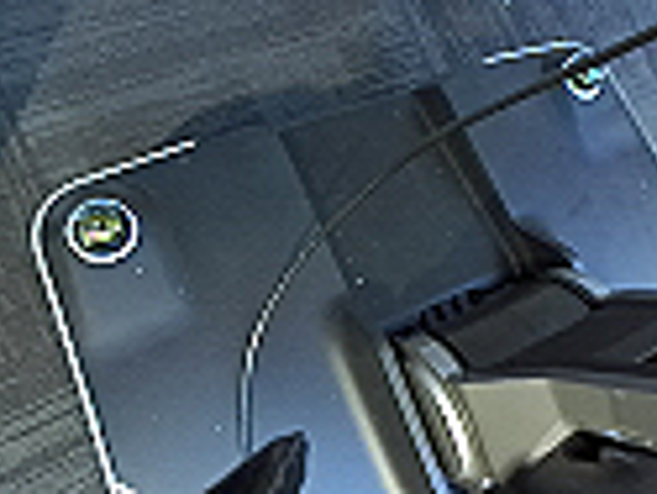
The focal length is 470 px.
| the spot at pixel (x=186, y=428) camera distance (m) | 0.379 |
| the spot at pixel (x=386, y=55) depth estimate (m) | 0.821 |
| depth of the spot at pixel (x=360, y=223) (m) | 0.487 |
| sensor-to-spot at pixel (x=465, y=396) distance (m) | 0.305 |
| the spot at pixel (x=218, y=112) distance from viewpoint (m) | 0.738 |
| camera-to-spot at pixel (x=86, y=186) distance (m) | 0.425 |
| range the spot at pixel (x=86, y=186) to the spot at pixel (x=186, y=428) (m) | 0.224 |
